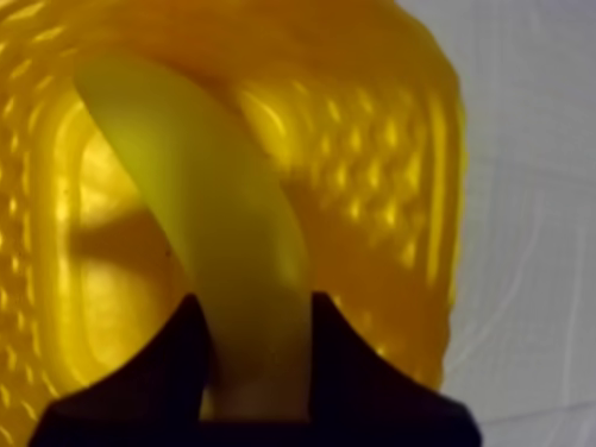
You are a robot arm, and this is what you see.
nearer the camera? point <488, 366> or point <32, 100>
point <32, 100>
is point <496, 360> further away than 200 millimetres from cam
yes
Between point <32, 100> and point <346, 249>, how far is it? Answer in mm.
150 millimetres
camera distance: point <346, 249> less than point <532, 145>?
yes
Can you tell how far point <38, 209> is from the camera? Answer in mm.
187 millimetres
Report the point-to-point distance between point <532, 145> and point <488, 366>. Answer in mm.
145 millimetres
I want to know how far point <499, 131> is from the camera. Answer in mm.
256 millimetres
